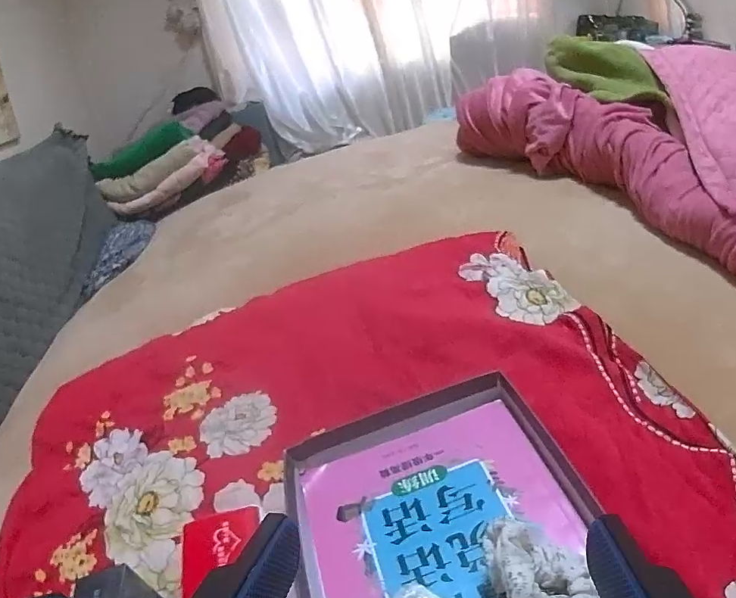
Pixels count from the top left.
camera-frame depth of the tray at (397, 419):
44 centimetres
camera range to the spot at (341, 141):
263 centimetres
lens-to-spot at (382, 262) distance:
75 centimetres
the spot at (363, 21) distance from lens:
242 centimetres
